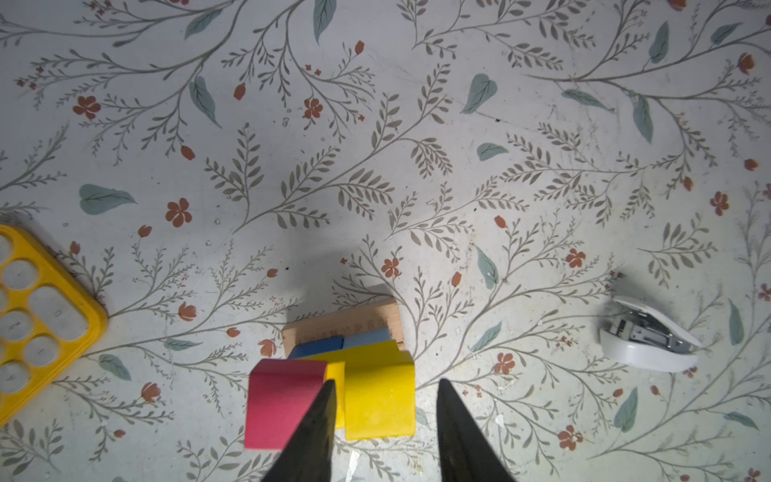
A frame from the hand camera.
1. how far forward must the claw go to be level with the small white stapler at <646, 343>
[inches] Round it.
3 inches
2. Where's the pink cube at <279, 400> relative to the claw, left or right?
left
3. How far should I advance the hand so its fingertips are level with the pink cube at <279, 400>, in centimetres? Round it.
1 centimetre
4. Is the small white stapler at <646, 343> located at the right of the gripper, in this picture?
yes
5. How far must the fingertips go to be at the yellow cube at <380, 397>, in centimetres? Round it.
2 centimetres
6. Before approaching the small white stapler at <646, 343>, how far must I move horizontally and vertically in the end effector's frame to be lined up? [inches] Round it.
right by 7 inches, then down by 2 inches
